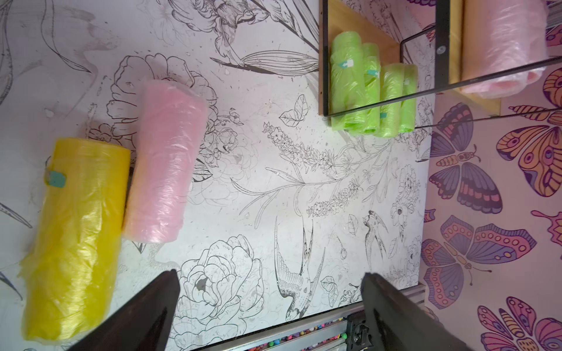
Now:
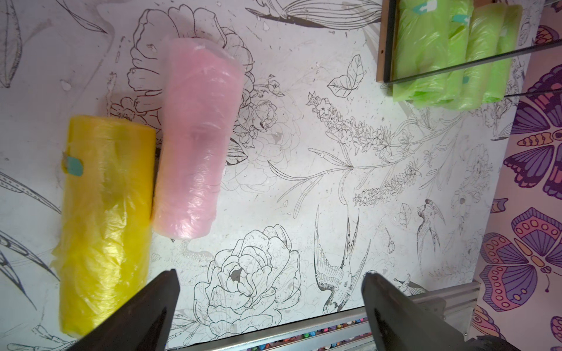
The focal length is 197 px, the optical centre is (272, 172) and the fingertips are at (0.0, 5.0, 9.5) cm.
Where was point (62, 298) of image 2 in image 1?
[29, 304]
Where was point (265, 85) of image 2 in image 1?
[227, 116]
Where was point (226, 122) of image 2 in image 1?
[193, 145]
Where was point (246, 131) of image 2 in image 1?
[211, 152]
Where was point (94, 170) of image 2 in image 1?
[75, 181]
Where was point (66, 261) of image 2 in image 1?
[39, 266]
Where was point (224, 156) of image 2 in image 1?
[191, 172]
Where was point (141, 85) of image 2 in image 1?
[119, 114]
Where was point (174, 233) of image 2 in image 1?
[145, 237]
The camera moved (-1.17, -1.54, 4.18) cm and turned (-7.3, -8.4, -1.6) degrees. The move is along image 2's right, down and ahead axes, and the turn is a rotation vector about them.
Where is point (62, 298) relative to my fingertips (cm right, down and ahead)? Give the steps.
Same point in image 1: (29, 304)
Lens distortion: small
Corrected for the turn = (29, 304) rotated by (7.3, 8.4, 1.6) degrees = (100, 250)
Parallax in y = 250 - 298 = -48 px
Pixels from centre = 250 - 172 = 78 px
Depth = (focal length · move down - pixels from centre · move ahead) / parallax = (197 · (-1.54) - 78 · 4.18) / (-48) = (-303.38 - 326.04) / (-48) = -629.42 / (-48) = 13.1 cm
Right of the camera ≈ -13.9 cm
Down from the camera ≈ 7.9 cm
Offset = (right, down, depth) - fingertips = (-13.9, 7.9, 13.1) - (0.0, 5.0, 9.5) = (-13.9, 2.9, 3.6) cm
Between the fingers? no
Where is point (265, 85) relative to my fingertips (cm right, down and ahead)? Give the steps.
Same point in image 1: (227, 116)
Lens distortion: small
Corrected for the turn = (227, 116) rotated by (7.3, 8.4, 1.6) degrees = (257, 88)
Parallax in x = 257 - 265 = -8 px, too small to triangulate
Estimated depth ≈ 20.9 cm
Right of the camera ≈ -0.7 cm
Down from the camera ≈ -8.6 cm
Offset = (right, down, depth) - fingertips = (-0.7, -8.6, 20.9) - (0.0, 5.0, 9.5) = (-0.7, -13.6, 11.4) cm
Between the fingers? no
